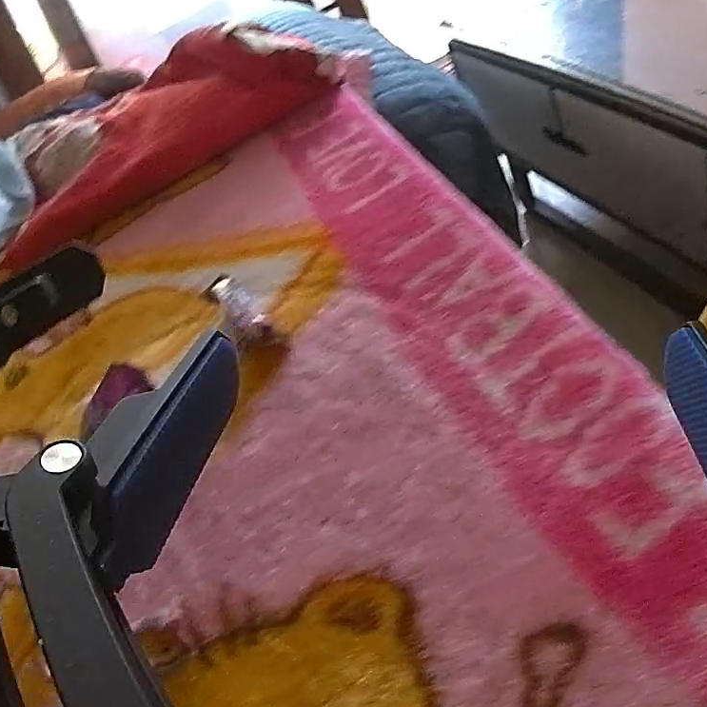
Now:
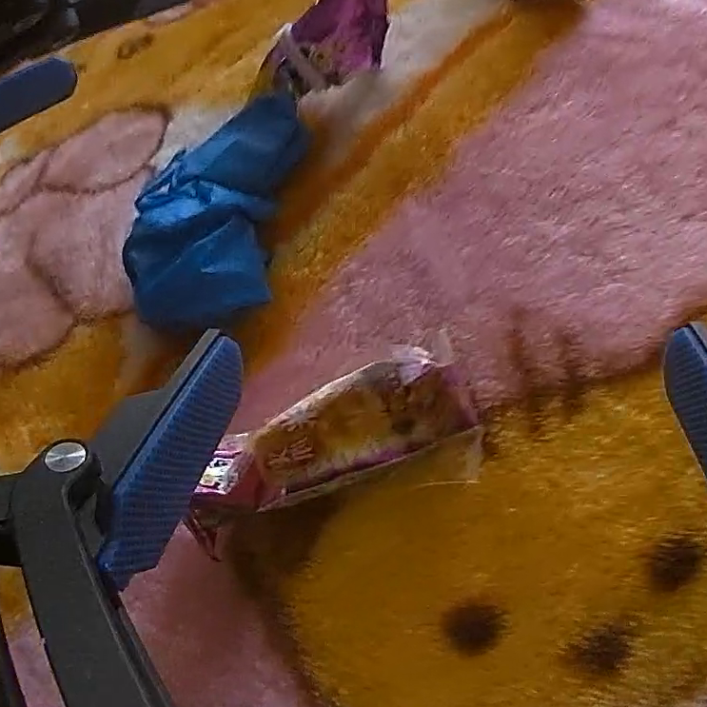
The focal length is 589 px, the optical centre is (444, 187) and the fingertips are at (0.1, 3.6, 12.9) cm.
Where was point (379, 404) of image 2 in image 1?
[152, 638]
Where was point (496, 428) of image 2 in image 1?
[211, 652]
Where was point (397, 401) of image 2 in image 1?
[160, 637]
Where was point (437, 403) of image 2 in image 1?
[175, 639]
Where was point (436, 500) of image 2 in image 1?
[187, 689]
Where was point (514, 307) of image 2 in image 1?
[222, 583]
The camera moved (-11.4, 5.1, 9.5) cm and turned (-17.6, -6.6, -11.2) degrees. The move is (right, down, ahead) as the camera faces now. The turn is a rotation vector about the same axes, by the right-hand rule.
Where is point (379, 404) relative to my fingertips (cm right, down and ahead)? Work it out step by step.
Match in image 1: (152, 638)
Lens distortion: too large to triangulate
Depth by eye ≈ 13.6 cm
Right of the camera ≈ -1.6 cm
Down from the camera ≈ 5.3 cm
Offset = (right, down, depth) − fingertips = (-1.6, 5.3, 13.6) − (0.1, 3.6, 12.9) = (-1.7, 1.7, 0.7) cm
Between the fingers? maybe
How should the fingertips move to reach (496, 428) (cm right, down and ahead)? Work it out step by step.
Match in image 1: (211, 652)
Lens distortion: too large to triangulate
Depth by eye ≈ 13.4 cm
Right of the camera ≈ 1.3 cm
Down from the camera ≈ 5.9 cm
Offset = (right, down, depth) − fingertips = (1.3, 5.9, 13.4) − (0.1, 3.6, 12.9) = (1.2, 2.3, 0.5) cm
Between the fingers? no
